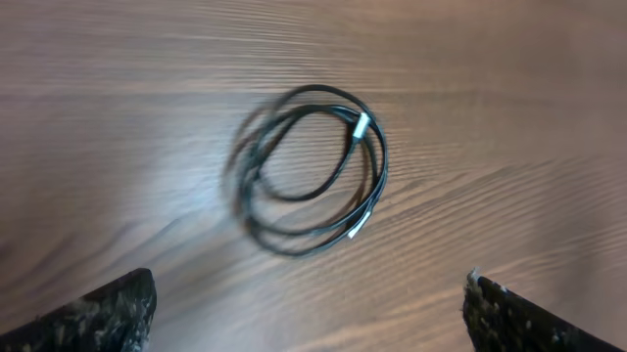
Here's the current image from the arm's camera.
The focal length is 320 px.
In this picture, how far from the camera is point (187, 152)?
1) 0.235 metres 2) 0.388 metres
1
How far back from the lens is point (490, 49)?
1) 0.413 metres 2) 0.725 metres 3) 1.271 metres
1
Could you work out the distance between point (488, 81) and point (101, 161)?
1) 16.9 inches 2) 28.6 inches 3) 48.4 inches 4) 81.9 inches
1
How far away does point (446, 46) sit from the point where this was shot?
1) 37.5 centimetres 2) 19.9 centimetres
1
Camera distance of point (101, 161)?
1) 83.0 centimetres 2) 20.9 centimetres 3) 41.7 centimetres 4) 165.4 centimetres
2
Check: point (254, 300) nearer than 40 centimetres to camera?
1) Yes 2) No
1
